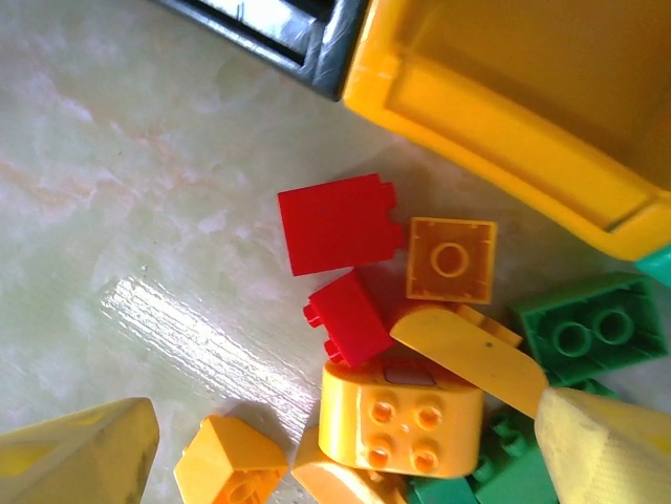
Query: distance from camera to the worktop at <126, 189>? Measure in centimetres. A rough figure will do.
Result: 19 cm
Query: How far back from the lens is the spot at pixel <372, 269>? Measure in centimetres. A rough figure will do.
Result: 18 cm
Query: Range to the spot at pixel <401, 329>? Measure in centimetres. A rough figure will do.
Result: 15 cm
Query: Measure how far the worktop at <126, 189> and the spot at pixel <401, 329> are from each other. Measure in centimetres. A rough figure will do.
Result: 14 cm
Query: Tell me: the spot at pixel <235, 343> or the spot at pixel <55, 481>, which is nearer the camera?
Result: the spot at pixel <55, 481>
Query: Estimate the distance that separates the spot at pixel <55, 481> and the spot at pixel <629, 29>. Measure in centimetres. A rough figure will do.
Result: 23 cm
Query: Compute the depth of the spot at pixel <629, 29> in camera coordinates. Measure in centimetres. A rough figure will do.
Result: 16 cm
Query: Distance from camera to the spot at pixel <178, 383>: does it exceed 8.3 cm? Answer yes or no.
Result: yes
